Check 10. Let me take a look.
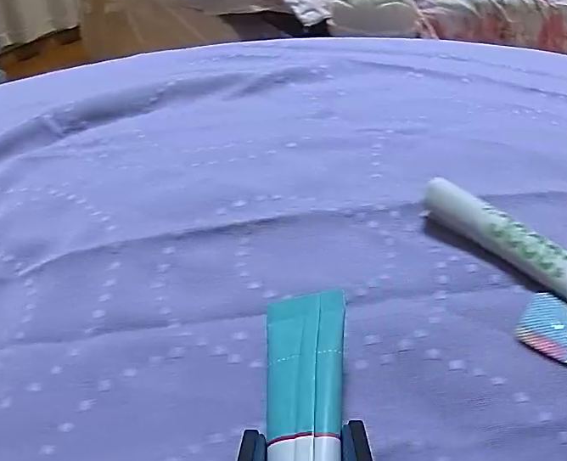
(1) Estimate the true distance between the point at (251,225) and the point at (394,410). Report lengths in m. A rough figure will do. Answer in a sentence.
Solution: A straight line from the point at (251,225) to the point at (394,410) would be 0.10 meters long.
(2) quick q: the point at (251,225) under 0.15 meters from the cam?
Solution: Nope
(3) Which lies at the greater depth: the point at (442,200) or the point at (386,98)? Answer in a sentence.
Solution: Between the point at (442,200) and the point at (386,98), the greater distance from the camera belongs to the point at (386,98).
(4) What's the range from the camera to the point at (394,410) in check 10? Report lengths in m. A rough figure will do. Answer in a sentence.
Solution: The image puts the point at (394,410) in check 10 at a depth of 0.14 meters.
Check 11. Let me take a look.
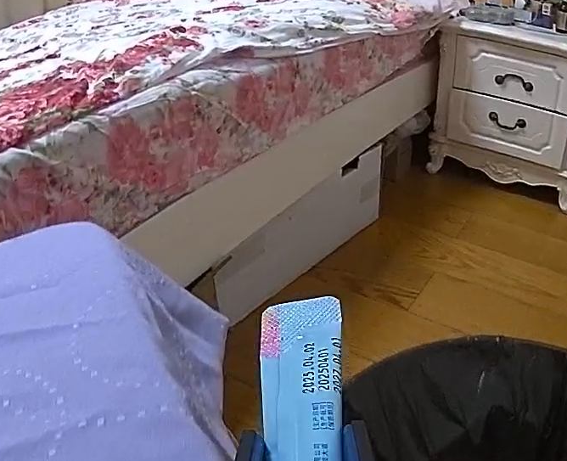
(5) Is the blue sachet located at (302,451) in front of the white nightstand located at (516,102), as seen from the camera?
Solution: Yep
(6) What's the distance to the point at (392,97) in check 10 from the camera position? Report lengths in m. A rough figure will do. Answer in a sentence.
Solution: The range from the camera to the point at (392,97) in check 10 is 0.29 meters.
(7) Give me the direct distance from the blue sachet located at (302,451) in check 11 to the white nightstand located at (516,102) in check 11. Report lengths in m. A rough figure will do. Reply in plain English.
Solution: Straight-line distance, the blue sachet located at (302,451) in check 11 to the white nightstand located at (516,102) in check 11: 1.65 meters.
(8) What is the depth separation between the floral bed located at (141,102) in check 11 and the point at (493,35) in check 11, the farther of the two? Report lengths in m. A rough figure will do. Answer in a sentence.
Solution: Taking the floral bed located at (141,102) in check 11 as the reference, the point at (493,35) in check 11 is farther away by 0.72 meters.
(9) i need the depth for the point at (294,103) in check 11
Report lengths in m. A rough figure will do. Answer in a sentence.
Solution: The distance between the lens and the point at (294,103) in check 11 is 1.03 meters.
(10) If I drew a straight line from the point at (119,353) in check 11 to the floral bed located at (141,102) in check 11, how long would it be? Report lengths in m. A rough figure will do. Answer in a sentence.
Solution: A string stretched from the point at (119,353) in check 11 to the floral bed located at (141,102) in check 11 would measure 0.57 meters.
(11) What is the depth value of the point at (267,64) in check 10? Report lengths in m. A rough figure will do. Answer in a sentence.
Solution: The point at (267,64) in check 10 has a depth from the camera of 0.33 meters.
